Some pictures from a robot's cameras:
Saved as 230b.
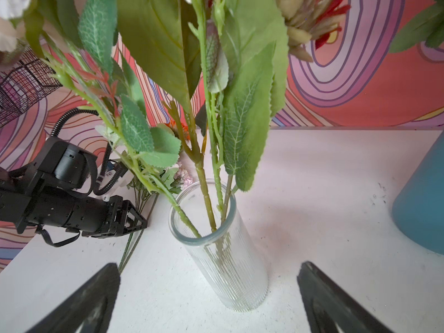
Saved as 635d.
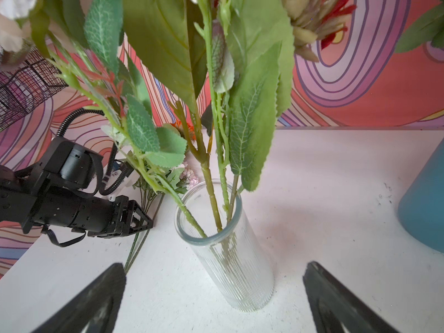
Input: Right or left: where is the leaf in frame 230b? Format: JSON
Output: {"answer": "left"}
